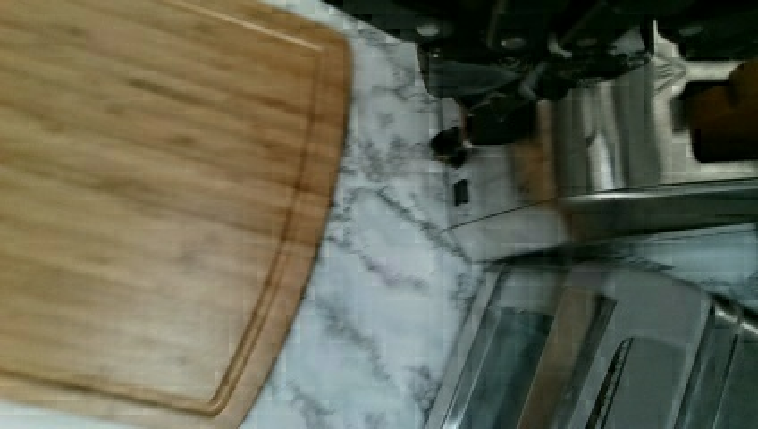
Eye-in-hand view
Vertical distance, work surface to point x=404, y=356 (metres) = 0.00
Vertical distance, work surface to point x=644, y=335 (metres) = 0.22
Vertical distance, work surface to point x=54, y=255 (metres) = 0.02
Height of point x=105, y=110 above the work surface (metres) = 0.02
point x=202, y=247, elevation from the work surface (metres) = 0.02
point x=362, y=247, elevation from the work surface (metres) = 0.00
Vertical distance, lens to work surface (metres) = 0.40
